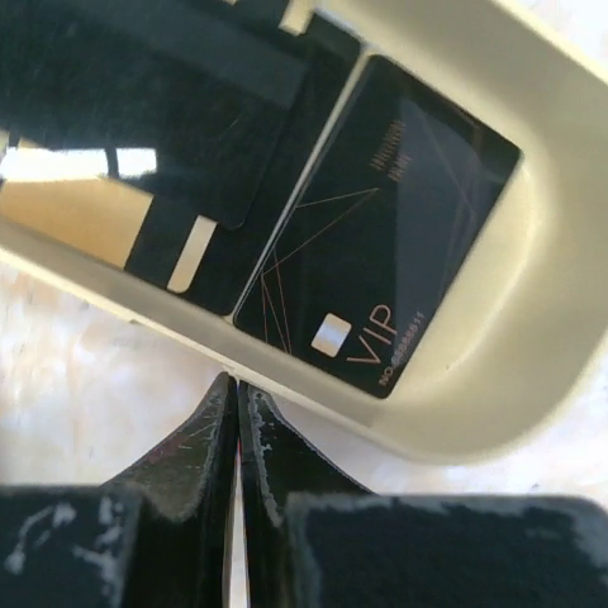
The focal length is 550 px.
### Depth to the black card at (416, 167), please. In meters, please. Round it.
0.16

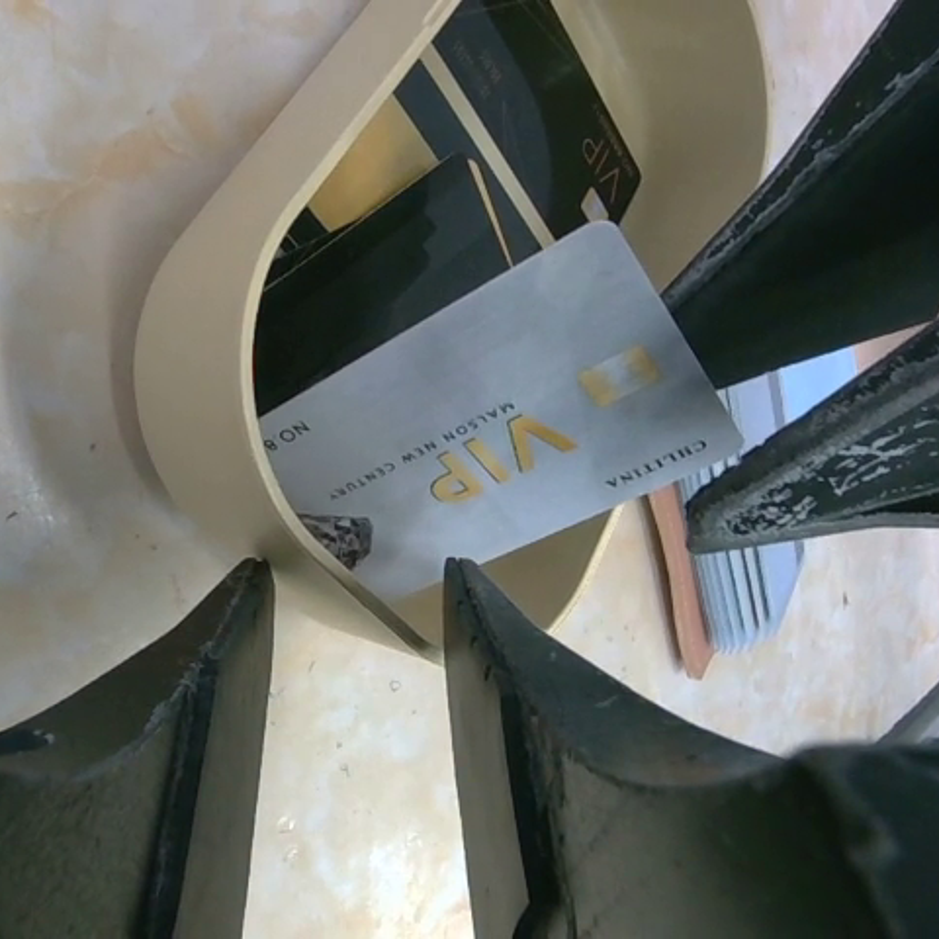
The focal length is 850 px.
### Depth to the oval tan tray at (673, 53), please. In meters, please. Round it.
0.23

